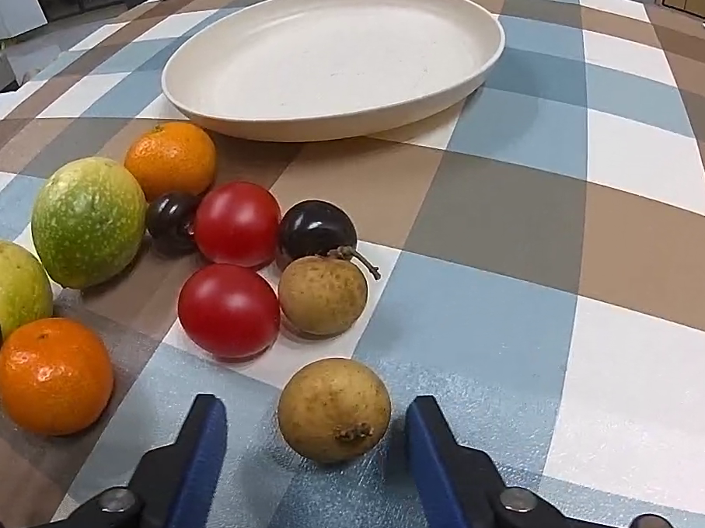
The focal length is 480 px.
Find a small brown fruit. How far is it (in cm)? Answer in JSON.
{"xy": [336, 406], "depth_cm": 11.2}
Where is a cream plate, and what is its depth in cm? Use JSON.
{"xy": [349, 59], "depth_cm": 26.6}
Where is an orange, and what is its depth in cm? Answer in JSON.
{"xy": [55, 371], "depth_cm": 12.7}
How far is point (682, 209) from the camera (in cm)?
15.9
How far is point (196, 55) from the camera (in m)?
0.278
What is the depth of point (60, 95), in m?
0.349
